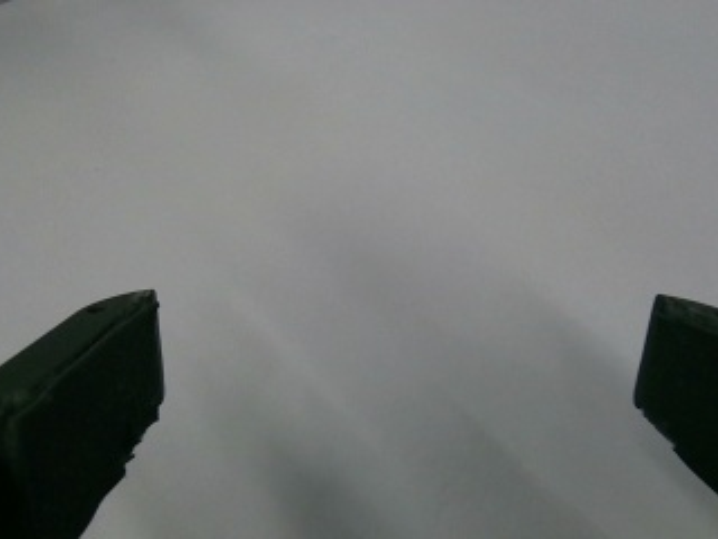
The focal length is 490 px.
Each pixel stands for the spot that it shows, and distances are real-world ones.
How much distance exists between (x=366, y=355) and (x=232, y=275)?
5.1 cm

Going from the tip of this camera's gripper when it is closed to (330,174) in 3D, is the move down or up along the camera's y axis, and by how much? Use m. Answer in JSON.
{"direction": "up", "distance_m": 0.042}

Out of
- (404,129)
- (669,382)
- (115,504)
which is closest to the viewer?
(669,382)

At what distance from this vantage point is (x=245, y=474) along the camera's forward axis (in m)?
0.121

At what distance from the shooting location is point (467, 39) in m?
0.233

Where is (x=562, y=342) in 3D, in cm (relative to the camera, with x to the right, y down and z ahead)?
(5.8, 2.1, 14.1)

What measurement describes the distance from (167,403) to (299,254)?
0.197 ft

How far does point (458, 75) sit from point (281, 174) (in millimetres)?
95

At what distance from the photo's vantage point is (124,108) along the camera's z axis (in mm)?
205

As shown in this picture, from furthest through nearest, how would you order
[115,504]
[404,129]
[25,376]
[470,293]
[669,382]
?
[404,129]
[470,293]
[115,504]
[669,382]
[25,376]

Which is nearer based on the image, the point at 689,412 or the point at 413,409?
the point at 689,412

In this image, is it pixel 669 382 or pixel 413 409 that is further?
pixel 413 409

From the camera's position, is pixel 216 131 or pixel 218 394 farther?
pixel 216 131

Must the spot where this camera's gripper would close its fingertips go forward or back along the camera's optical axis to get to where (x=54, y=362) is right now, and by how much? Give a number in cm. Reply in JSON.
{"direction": "back", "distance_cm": 4.9}

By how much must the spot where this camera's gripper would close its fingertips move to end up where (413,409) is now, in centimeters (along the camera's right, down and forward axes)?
(0.8, 3.1, 1.8)

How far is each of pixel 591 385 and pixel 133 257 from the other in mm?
146

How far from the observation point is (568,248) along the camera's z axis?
161 millimetres

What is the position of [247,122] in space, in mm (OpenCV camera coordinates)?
(-46, -60, 199)

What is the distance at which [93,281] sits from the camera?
0.155 metres

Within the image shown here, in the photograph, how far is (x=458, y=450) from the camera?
12.4 cm

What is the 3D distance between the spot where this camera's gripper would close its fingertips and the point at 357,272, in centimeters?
4.4

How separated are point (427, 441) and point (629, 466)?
0.050 metres

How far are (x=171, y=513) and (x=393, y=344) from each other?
71mm

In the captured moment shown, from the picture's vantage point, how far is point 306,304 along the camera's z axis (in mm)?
150

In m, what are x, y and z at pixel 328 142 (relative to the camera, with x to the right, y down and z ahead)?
(-0.012, -0.050, 0.192)

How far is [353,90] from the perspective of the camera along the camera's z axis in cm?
21.0

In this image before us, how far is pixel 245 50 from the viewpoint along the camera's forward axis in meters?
0.229
